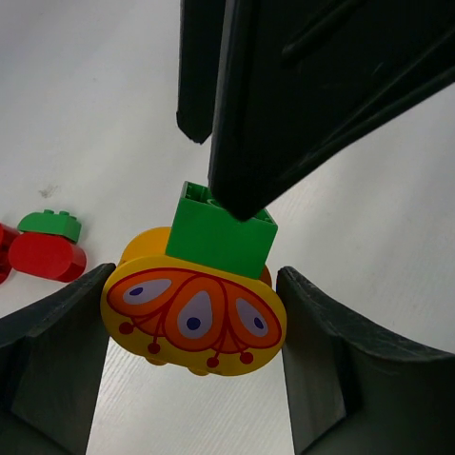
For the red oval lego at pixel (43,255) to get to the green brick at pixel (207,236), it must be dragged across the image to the right.
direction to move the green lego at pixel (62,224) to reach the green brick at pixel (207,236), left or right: right
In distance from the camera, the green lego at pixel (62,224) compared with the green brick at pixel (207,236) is farther.
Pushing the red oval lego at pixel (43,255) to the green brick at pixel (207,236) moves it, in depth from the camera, closer
